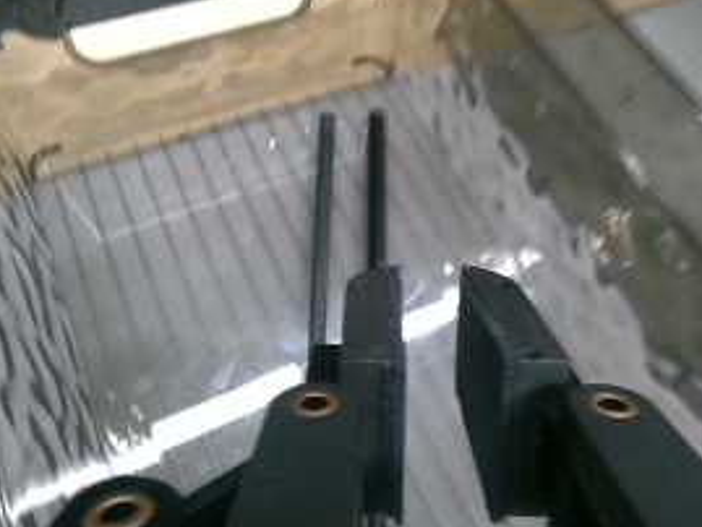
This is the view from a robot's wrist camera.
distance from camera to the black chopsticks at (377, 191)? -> about 0.216m
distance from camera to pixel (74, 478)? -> about 0.137m
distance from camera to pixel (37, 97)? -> about 0.202m
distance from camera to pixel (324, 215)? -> about 0.211m
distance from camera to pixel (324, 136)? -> about 0.227m
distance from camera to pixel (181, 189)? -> about 0.214m
